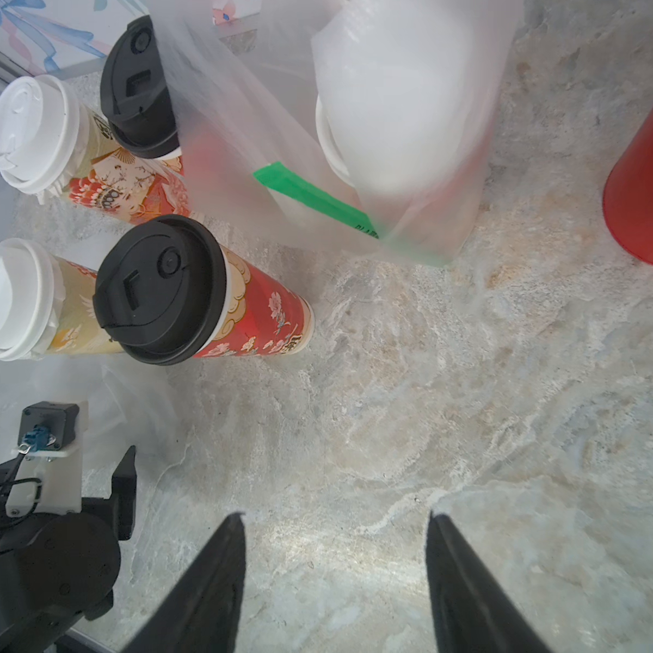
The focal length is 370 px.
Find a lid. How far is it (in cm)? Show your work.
Pixel: (161, 275)
Edges: (117, 341), (213, 236)
Apparent size = √((213 - 117)² + (341 - 236)²) = 142 px
Real size ≈ 8.1 cm
Distance = focal length · real size / apparent size = 370 · 8.1 / 142 = 21.1 cm
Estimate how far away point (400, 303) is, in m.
0.350
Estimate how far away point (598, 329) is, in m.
0.291
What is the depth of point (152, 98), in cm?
23.2
